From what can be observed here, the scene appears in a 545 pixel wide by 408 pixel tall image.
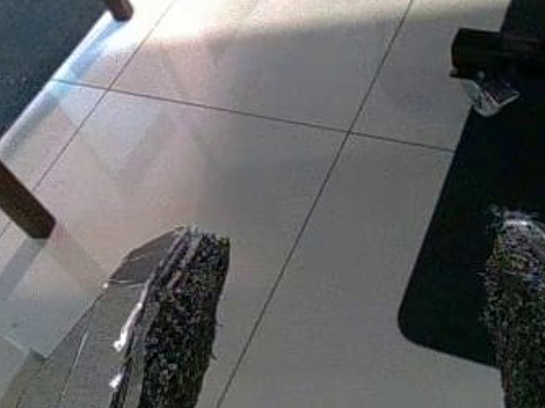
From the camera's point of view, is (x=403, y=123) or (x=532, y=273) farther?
(x=403, y=123)

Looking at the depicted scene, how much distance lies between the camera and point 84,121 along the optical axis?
1252 mm

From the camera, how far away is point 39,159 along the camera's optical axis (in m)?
1.226

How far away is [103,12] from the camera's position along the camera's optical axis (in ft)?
4.687

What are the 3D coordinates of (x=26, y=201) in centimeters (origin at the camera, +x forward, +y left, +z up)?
(106.6, 39.3, 0.4)

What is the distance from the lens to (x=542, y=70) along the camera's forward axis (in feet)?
2.997

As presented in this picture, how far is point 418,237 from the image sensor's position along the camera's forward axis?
0.943 metres

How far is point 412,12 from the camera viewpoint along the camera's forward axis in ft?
3.910

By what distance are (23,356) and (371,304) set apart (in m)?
0.477

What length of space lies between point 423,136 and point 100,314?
3.256 ft

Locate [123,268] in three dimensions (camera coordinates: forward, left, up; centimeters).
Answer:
(9.8, 2.2, -0.9)

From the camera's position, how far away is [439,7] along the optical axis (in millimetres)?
1180

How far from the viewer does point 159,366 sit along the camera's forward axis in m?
0.079

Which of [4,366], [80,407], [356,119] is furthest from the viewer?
[356,119]

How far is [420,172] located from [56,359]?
956 millimetres

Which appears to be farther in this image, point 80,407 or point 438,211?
point 438,211
